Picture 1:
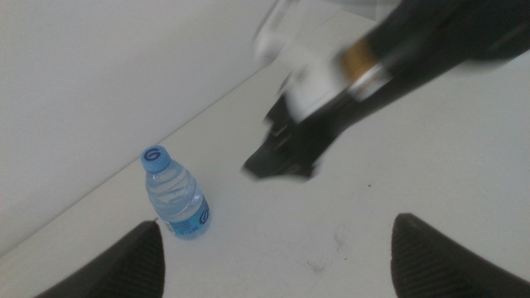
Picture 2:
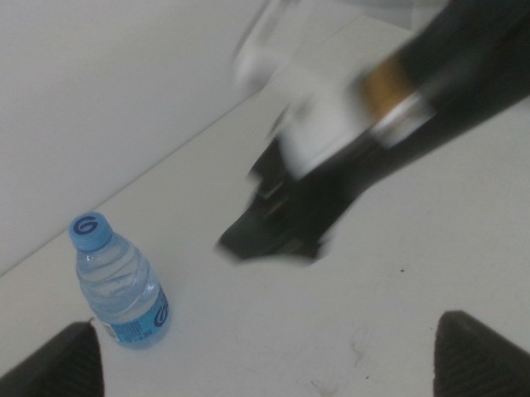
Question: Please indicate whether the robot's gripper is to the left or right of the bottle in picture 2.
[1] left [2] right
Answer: [2]

